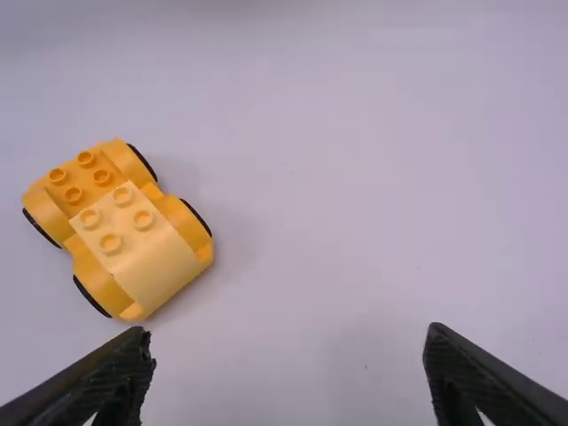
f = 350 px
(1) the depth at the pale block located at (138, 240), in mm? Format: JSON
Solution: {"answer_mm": 149}
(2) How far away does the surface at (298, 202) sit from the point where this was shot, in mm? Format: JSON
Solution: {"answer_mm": 205}
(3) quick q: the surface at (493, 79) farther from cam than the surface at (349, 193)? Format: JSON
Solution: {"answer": true}
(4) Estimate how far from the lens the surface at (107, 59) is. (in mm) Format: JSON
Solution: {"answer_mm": 256}
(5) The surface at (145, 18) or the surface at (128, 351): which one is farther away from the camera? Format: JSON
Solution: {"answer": "surface at (145, 18)"}
